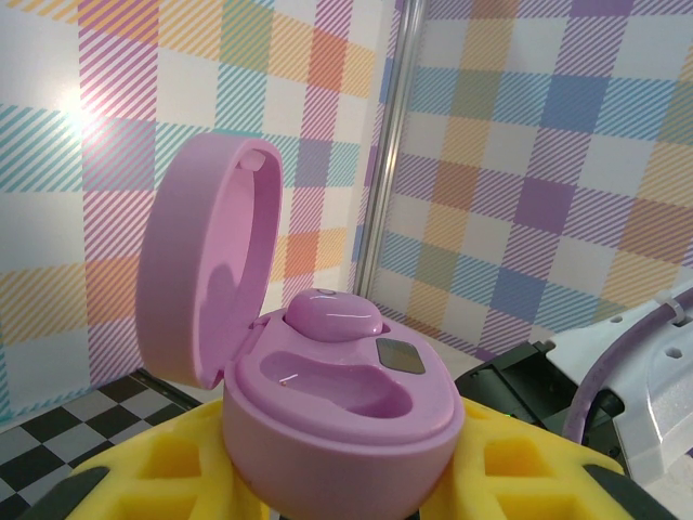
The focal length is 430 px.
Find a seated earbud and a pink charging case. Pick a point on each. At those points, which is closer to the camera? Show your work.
Seated earbud: pixel (328, 316), depth ≈ 8.6 cm
Pink charging case: pixel (299, 414), depth ≈ 5.7 cm
Depths: 5.7 < 8.6
Closer to the camera: pink charging case
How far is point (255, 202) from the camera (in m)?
0.099
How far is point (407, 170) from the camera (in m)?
0.926
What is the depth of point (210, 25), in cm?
55.5
